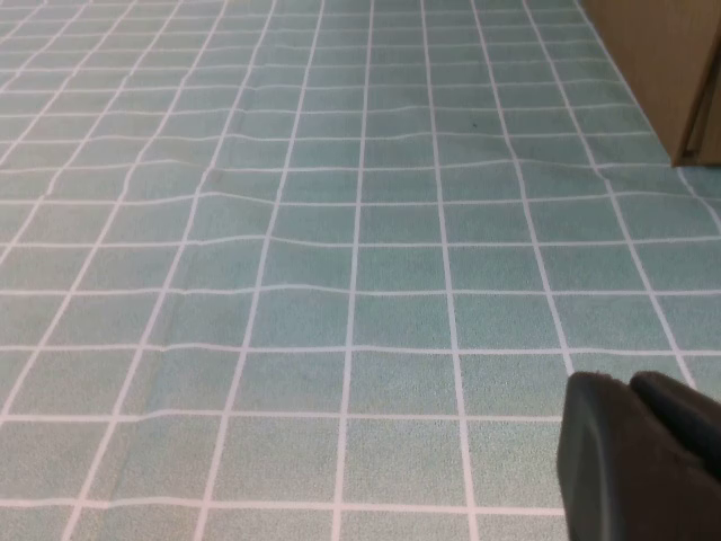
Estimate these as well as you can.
Q: Ranking the point at (302, 400) and the point at (250, 307) by distance from the camera, which comes out farther?
A: That would be the point at (250, 307).
Q: How far off is the point at (180, 47) from whoever took this picture in centimeters?
A: Somewhere near 56.6 centimeters.
Q: How far away does the point at (606, 351) sit from the point where this was shot in centimeters?
A: Roughly 29.6 centimeters from the viewpoint.
Q: how far away is the point at (357, 65) from the camera in this shot
Answer in centimeters.
A: Roughly 52.8 centimeters.
